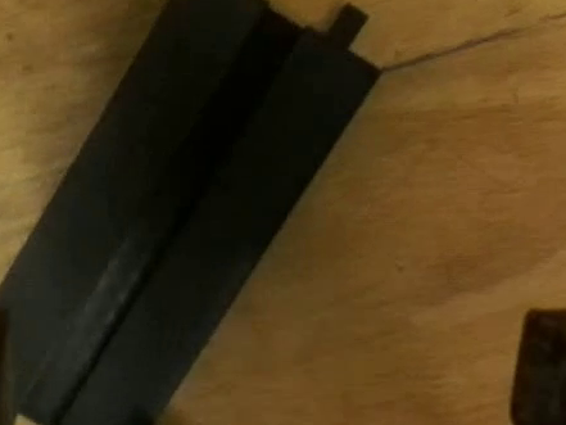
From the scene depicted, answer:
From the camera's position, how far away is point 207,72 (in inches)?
10.93

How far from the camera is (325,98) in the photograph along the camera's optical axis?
0.919ft

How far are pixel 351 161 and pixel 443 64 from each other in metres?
0.039

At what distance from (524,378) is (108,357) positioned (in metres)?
0.151

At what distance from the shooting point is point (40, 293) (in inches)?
11.11

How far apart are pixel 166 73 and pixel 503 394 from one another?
147mm

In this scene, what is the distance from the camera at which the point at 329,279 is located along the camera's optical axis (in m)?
0.305

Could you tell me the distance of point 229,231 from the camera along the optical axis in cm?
28.3

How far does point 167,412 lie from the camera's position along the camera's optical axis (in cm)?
30.7

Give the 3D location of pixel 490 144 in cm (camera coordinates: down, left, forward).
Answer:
(-2.1, -6.1, 30.3)

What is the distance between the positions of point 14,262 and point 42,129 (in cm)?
4.3

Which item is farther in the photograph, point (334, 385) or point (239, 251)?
point (334, 385)

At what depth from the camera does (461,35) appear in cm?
29.7

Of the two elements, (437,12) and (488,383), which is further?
(488,383)

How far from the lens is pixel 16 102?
0.285 metres

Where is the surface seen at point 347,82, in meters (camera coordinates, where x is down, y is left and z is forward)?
(-0.037, -0.017, 0.280)

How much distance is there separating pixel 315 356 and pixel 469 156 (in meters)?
0.078

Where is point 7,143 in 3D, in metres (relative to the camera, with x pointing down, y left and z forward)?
(-0.022, 0.087, 0.287)

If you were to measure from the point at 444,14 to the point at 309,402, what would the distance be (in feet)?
0.417

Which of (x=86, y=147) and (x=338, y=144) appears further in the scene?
(x=338, y=144)

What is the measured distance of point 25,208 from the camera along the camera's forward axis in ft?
0.955
